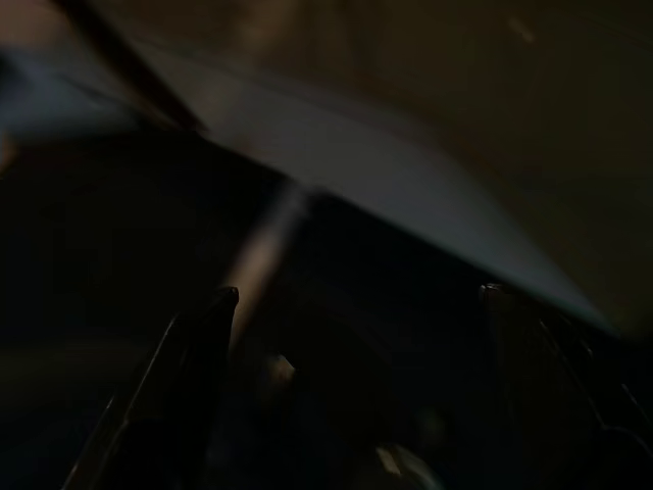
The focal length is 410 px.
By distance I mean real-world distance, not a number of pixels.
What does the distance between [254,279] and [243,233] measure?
0.110 metres

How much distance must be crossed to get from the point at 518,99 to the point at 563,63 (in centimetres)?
11.6

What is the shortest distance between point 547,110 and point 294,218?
0.546 m

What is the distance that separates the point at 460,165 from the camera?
0.808 m

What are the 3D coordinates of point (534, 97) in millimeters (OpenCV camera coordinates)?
(413, -283, 816)

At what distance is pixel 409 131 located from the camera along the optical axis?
0.854 meters

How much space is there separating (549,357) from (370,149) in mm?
816

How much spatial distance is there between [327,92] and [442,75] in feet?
0.842

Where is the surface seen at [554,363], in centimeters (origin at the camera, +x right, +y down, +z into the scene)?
(4.3, 2.3, 7.7)

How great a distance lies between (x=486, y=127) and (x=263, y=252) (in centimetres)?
51.5

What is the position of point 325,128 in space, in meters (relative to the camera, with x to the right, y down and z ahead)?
(-0.001, -0.248, 0.915)

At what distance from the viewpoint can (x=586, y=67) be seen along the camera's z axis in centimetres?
81.4

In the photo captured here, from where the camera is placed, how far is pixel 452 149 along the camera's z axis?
821 mm

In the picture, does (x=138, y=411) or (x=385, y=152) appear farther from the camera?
(x=385, y=152)

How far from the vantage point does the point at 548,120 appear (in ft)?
2.630

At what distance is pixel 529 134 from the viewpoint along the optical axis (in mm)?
801

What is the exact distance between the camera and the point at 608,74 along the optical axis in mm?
806

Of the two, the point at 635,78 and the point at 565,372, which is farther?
the point at 635,78

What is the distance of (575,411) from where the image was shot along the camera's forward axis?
0.069 metres

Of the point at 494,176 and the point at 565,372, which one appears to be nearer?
the point at 565,372

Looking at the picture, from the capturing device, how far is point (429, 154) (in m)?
0.829
